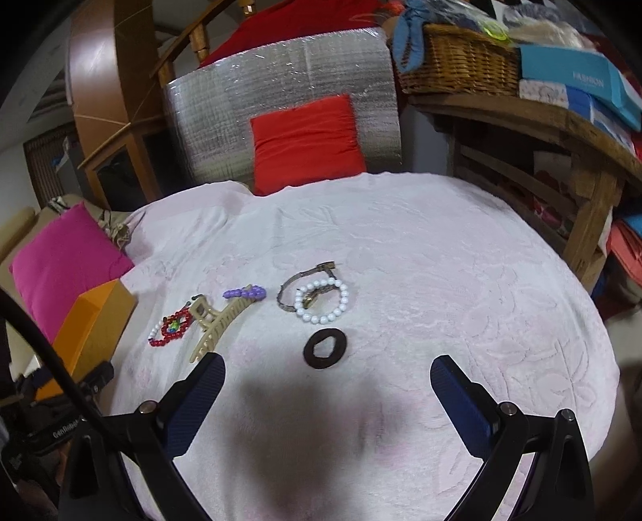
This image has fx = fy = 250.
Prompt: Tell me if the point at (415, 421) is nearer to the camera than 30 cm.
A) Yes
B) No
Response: A)

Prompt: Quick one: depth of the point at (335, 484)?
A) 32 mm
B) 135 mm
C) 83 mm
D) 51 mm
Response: B)

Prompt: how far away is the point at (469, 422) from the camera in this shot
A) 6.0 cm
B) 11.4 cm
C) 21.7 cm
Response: A)

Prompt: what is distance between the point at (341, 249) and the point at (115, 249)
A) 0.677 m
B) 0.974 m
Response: A)

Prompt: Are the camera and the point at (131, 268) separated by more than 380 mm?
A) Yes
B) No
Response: A)

